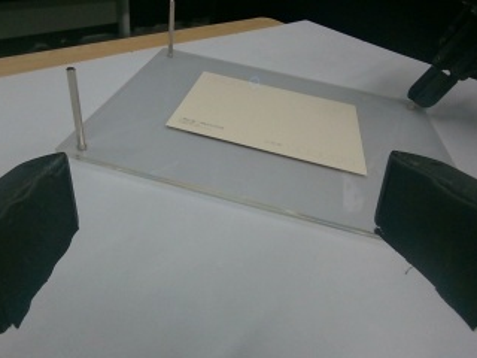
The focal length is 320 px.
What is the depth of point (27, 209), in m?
0.069
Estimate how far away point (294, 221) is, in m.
0.231
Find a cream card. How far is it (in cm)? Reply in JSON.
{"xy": [273, 121], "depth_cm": 33.4}
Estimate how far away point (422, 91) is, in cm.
37.1
